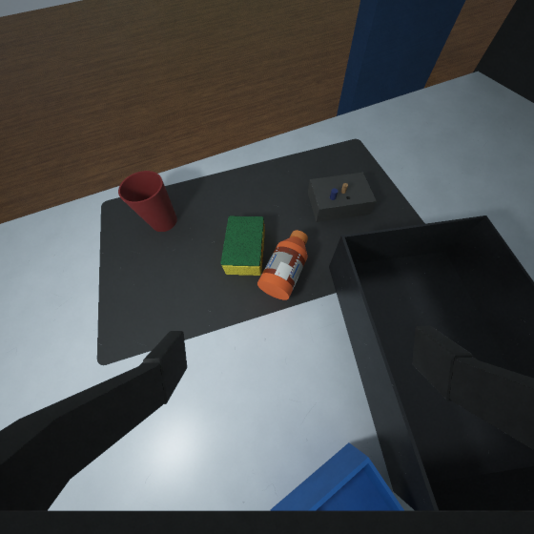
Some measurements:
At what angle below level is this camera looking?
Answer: Approximately 62°.
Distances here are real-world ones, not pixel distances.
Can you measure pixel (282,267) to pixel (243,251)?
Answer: Approximately 2.9 in.
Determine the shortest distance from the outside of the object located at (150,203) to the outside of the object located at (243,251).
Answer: Approximately 4.4 in.
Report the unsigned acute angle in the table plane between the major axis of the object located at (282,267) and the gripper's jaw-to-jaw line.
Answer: Approximately 64°.
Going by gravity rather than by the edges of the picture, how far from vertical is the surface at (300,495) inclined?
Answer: Approximately 0°.
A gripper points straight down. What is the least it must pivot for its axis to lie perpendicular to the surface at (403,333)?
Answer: Approximately 0°.
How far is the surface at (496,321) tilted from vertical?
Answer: Approximately 0°.
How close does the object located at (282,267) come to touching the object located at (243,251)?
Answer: Approximately 0.3 in.
